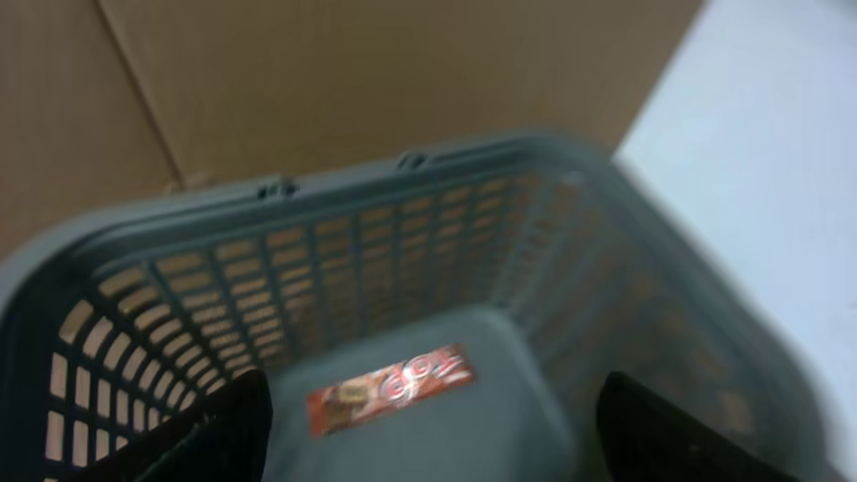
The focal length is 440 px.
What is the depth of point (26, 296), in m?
0.236
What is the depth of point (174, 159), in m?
0.398
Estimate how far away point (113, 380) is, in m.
0.301
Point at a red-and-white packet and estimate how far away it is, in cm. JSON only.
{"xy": [346, 403], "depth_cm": 43.6}
